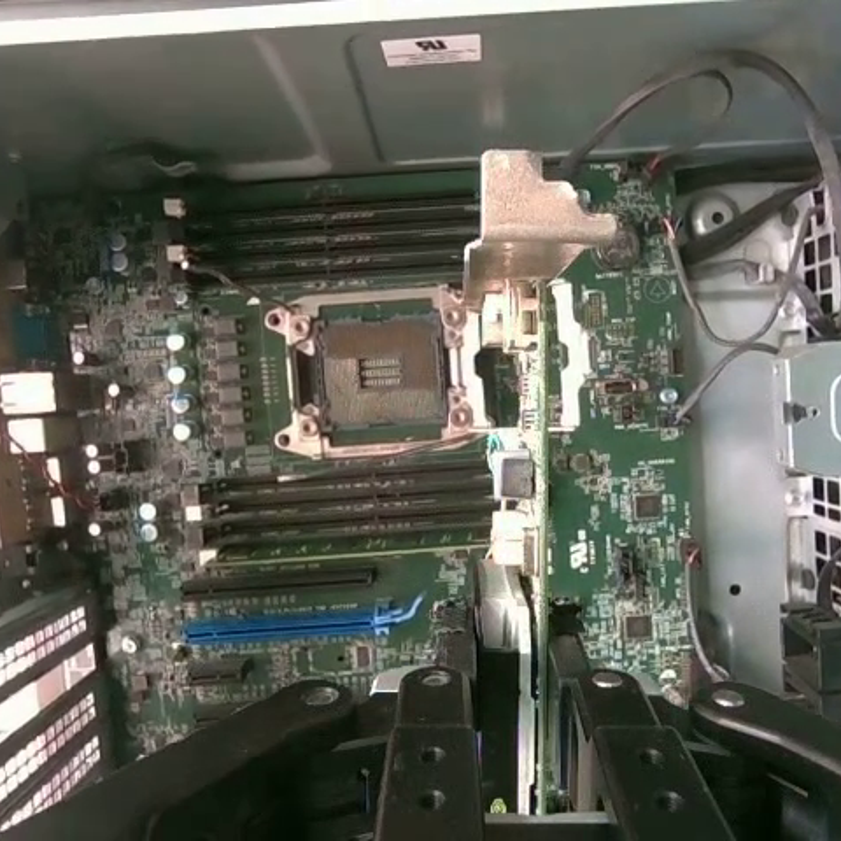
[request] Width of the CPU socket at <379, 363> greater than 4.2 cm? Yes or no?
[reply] yes
